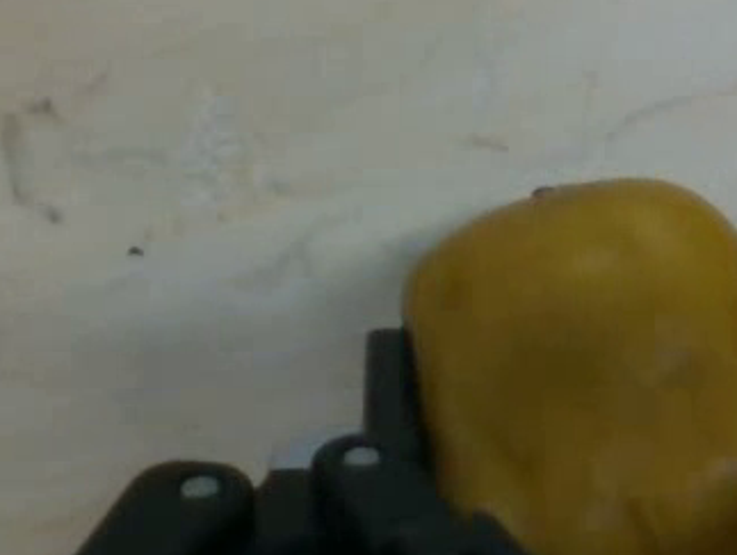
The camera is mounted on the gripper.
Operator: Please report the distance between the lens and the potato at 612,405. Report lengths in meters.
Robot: About 0.155 meters from the camera.
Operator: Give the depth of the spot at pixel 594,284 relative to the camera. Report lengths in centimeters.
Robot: Close to 16.3 centimeters.
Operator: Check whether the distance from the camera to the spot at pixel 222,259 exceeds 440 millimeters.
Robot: no
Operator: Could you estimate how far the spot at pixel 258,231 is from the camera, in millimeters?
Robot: The spot at pixel 258,231 sits about 216 millimeters away.
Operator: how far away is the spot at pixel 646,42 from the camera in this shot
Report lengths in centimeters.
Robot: It's roughly 21.0 centimeters from the lens.
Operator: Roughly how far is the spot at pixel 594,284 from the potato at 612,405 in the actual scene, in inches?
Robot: Roughly 0.6 inches.
